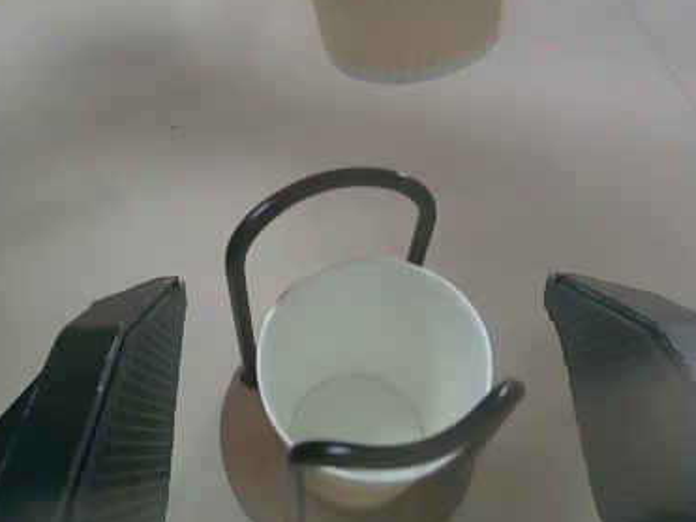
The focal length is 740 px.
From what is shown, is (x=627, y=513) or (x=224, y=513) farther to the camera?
(x=224, y=513)

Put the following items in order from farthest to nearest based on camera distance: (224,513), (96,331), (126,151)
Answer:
(126,151) > (224,513) > (96,331)

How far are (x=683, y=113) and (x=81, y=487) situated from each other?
426 millimetres

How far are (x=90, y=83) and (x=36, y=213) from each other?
8.6 centimetres

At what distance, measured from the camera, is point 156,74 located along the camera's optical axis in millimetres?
403

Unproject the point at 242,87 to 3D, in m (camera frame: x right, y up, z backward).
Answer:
(-0.058, 0.095, -0.400)

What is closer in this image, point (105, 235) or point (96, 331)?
point (96, 331)

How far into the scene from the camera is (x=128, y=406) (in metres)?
0.075

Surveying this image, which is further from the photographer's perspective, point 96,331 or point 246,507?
point 246,507

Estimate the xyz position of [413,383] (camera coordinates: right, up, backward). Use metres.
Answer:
(0.027, -0.050, -0.310)

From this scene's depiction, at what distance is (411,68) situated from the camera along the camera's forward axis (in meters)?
0.208

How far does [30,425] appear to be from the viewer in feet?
0.218

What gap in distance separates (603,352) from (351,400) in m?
0.234

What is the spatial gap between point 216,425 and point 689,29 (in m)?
0.365

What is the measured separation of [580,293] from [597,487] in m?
0.024

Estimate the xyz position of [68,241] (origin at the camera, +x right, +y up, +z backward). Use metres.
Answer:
(-0.135, 0.009, -0.350)

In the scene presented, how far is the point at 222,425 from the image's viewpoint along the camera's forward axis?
0.308m

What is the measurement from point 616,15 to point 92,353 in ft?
1.492

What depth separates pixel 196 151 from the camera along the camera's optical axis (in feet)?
1.243

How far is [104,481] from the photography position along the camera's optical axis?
0.067 metres

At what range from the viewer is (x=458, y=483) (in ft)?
0.990

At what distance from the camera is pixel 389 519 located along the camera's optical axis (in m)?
0.295

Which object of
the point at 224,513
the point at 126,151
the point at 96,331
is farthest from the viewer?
the point at 126,151
